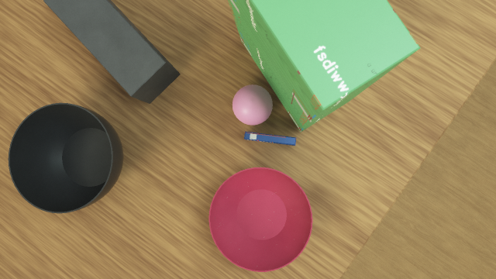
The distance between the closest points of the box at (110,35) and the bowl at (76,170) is 3.5 cm.
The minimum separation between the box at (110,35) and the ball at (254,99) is 6.7 cm.
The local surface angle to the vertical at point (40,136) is 20°.
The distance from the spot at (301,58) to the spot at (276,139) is 16.3 cm.
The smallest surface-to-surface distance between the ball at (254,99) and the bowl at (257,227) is 4.2 cm.
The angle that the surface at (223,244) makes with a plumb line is 35°.
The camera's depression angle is 84°.
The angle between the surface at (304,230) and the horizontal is 53°.
